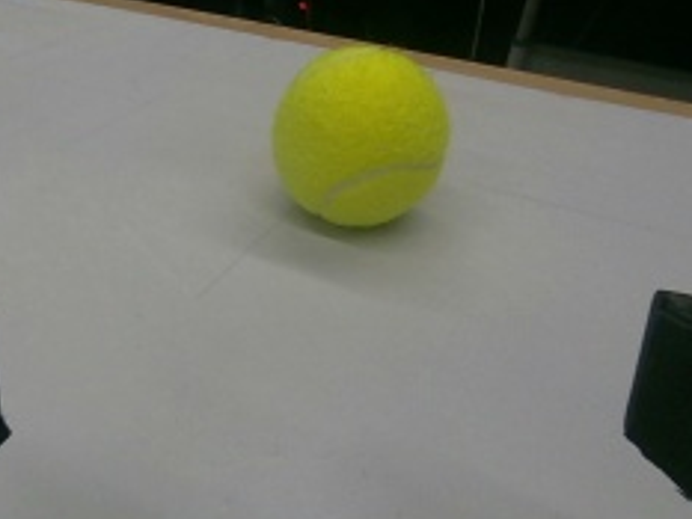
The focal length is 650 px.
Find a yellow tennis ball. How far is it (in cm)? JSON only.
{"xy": [360, 131], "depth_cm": 21.7}
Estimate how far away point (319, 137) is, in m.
0.222
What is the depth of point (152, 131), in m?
0.326
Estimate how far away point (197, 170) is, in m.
0.294
